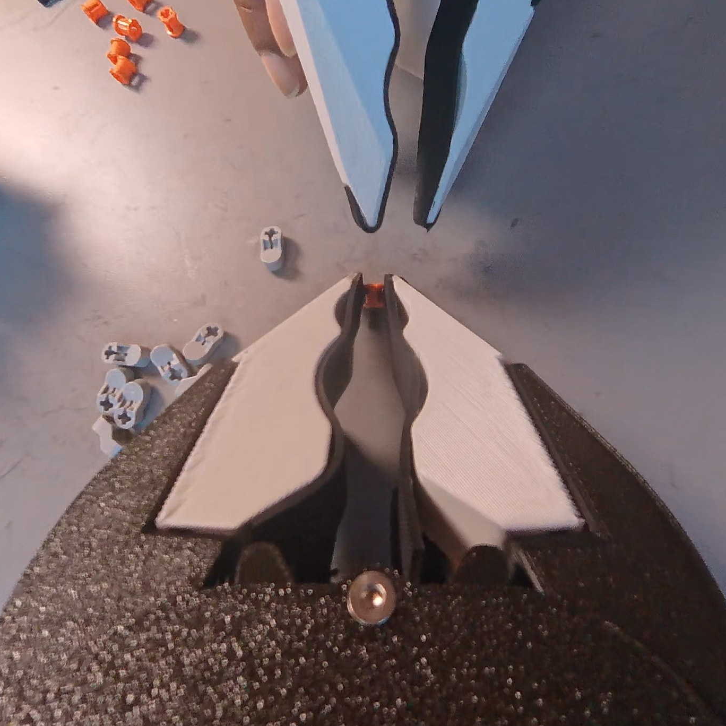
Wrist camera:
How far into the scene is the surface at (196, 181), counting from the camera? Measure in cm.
16.5 cm.

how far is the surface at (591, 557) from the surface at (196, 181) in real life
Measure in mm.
174 mm.

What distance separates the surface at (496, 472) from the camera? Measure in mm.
73 mm.

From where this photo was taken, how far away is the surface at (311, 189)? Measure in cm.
16.1 cm.

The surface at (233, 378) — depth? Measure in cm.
9.4 cm.

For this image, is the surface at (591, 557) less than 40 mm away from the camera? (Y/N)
N.

